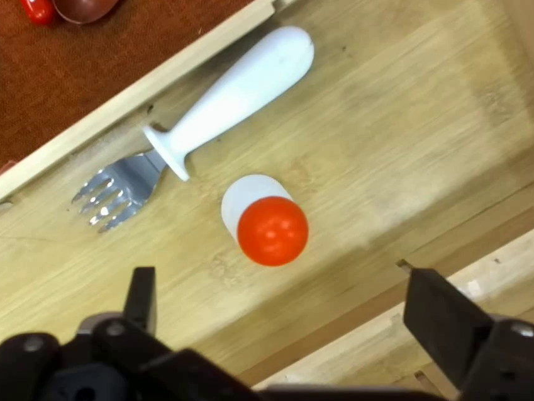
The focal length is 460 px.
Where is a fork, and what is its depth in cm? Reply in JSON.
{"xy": [272, 67], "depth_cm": 20.3}
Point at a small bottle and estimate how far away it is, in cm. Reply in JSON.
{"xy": [263, 218], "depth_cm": 18.1}
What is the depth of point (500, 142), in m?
0.229
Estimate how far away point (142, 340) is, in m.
0.111
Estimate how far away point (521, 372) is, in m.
0.093
